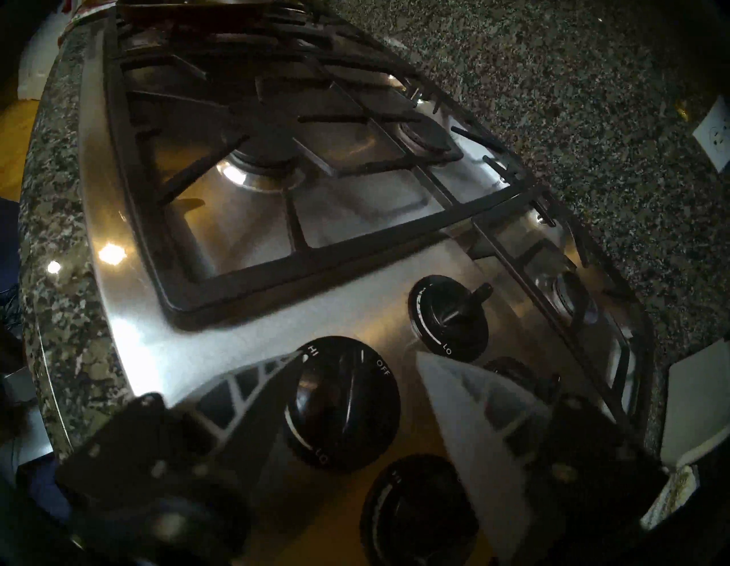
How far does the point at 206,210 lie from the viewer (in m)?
0.19

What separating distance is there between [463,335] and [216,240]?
182mm

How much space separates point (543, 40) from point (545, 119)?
0.419 ft

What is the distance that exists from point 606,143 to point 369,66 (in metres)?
0.37

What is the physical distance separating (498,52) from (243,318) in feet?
1.83

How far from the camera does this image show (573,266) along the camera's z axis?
0.29 meters

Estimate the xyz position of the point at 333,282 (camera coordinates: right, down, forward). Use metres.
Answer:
(-0.018, 0.002, 0.179)

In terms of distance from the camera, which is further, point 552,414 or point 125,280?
point 125,280

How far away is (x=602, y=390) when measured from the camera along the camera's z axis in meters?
0.20

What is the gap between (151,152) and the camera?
16.2cm

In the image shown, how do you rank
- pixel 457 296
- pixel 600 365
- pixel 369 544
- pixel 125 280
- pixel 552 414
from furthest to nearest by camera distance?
pixel 600 365 → pixel 457 296 → pixel 125 280 → pixel 369 544 → pixel 552 414

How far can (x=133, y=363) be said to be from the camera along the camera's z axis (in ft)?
0.38

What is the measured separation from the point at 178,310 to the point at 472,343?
0.18 meters

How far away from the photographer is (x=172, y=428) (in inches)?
2.40

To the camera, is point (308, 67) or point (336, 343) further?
point (308, 67)

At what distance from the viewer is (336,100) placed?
28.5 centimetres

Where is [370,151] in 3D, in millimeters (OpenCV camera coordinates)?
(10, -120, 256)

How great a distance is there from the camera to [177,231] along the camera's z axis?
0.18 meters

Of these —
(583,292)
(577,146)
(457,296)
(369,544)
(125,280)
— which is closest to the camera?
(369,544)

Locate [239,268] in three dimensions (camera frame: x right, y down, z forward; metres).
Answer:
(-0.078, -0.007, 0.176)

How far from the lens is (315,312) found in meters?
0.16

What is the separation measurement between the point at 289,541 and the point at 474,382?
0.10 m

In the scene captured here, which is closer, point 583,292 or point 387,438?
point 387,438
